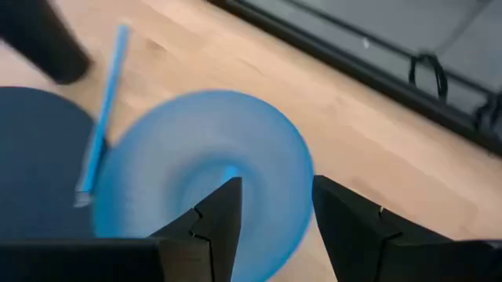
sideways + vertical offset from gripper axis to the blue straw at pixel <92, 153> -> Left by 18.6cm and down by 5.4cm.
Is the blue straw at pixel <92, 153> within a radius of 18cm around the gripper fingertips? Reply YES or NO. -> NO.
